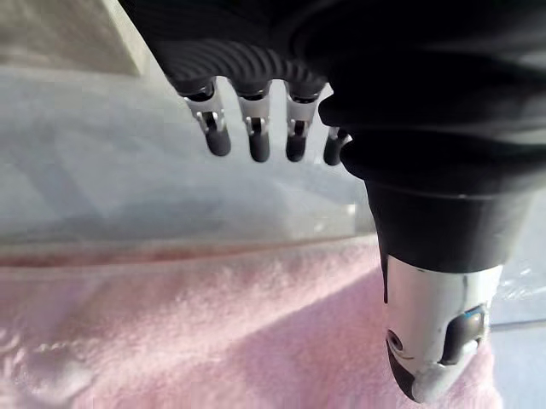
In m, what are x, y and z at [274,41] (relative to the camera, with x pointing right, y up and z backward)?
(-0.002, 0.048, -0.072)

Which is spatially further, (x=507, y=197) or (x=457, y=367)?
(x=457, y=367)

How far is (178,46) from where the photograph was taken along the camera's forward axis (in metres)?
0.080

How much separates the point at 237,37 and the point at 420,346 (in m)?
0.127

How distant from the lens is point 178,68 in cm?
9.2

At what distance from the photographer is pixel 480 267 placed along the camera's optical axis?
80mm

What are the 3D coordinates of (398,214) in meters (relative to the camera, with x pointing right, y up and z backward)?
(0.037, -0.001, -0.081)

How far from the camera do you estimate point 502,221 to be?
0.229ft

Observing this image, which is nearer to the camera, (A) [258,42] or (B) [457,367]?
(A) [258,42]

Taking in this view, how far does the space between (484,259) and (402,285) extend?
28mm

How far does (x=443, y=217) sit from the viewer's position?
7.3cm

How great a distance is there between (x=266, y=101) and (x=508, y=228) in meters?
0.119

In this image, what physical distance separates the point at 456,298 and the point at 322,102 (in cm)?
7.9

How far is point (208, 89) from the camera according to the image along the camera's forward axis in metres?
0.114

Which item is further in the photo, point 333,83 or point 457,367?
point 457,367

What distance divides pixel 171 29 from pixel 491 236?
0.108 meters

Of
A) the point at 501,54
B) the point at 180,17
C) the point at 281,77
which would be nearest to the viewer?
the point at 501,54

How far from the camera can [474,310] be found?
0.089 m

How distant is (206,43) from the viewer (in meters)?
0.077

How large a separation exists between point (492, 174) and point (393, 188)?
22 mm

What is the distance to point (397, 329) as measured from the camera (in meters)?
0.109

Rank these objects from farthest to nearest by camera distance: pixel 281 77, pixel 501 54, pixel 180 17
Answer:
1. pixel 281 77
2. pixel 180 17
3. pixel 501 54

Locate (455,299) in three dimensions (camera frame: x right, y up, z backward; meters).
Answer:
(0.059, -0.030, -0.088)
